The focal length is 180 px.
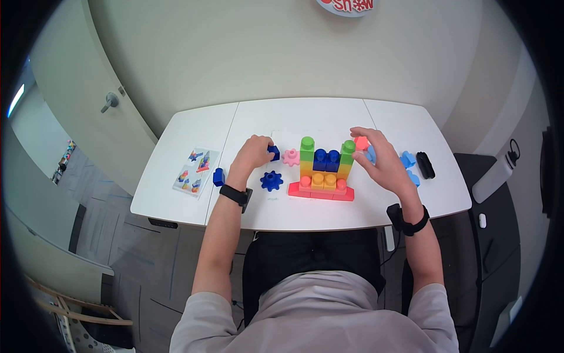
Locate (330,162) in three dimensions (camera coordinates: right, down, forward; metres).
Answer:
(0.125, -0.023, 0.426)

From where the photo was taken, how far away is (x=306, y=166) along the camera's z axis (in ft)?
1.450

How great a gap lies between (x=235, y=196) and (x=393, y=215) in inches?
14.59

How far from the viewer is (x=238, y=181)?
0.417 meters

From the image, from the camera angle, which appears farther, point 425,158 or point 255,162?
point 425,158

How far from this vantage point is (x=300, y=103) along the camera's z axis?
2.527 ft

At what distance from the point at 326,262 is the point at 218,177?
42.5 centimetres

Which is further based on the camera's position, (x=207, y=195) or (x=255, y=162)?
(x=207, y=195)

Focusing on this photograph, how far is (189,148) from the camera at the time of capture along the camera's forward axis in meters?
0.686

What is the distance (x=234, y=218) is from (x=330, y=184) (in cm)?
25.1

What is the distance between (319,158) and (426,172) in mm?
447

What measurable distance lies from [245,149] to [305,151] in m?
0.155

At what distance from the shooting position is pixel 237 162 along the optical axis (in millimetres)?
435

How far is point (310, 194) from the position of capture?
49.9cm

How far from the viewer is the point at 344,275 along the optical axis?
0.413m

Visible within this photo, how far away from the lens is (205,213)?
0.526 meters

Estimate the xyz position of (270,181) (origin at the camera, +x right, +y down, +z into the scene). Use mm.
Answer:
(-26, 27, 541)

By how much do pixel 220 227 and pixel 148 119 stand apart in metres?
1.025

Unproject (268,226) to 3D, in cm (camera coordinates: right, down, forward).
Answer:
(-3.2, 15.5, 50.5)

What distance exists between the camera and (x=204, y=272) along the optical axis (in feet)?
0.991
